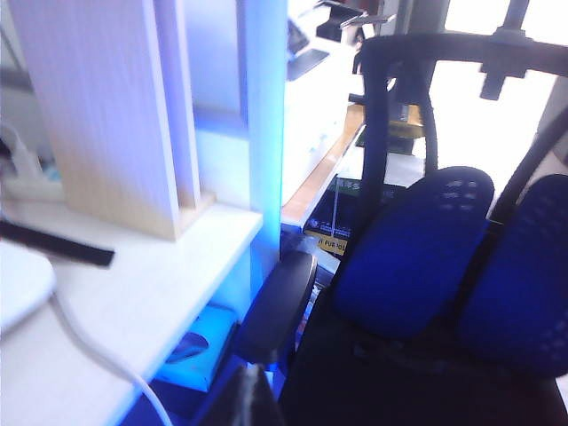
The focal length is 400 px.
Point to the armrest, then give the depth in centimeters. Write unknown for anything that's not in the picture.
(280,306), 63 centimeters

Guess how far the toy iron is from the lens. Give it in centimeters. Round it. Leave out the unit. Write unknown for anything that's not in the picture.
unknown

